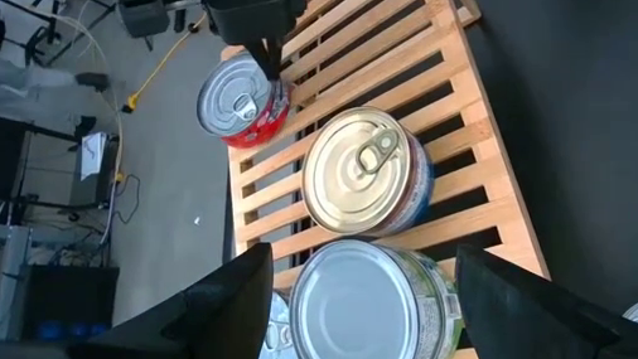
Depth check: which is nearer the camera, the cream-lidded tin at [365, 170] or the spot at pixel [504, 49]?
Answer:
cream-lidded tin at [365, 170]
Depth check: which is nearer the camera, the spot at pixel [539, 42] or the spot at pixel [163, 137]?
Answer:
spot at pixel [539, 42]
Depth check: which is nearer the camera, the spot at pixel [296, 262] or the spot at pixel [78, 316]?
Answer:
spot at pixel [296, 262]
